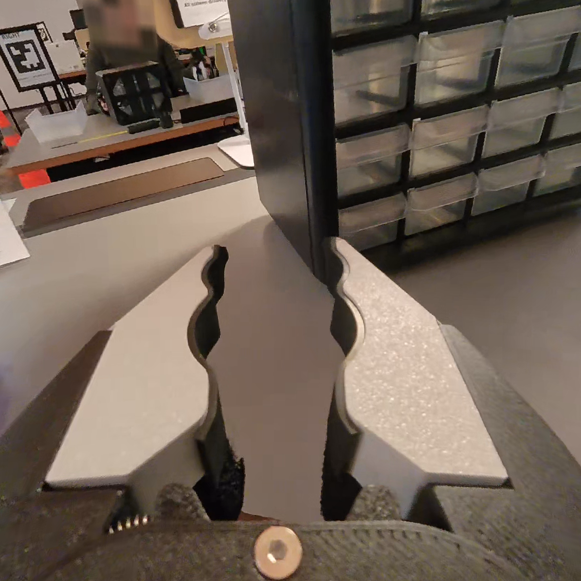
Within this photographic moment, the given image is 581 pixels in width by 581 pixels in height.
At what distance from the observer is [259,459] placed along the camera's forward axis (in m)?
0.19

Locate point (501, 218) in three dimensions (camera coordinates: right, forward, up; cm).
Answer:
(16.7, 31.9, 5.7)

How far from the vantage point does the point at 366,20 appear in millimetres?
209

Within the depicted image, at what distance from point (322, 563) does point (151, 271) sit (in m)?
0.33

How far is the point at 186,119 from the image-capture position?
1.65 m

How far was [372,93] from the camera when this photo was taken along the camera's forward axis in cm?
23.4

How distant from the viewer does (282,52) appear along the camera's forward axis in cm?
22.2

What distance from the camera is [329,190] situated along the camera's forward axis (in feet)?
0.80

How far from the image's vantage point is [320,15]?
0.19 m

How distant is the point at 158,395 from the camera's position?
76mm

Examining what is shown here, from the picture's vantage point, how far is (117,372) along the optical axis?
8.1 cm

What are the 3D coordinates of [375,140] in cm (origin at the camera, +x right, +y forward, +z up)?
(5.2, 24.6, 9.3)

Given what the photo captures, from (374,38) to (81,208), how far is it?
1.350 ft

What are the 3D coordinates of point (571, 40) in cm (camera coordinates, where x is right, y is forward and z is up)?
(18.2, 26.2, 16.3)
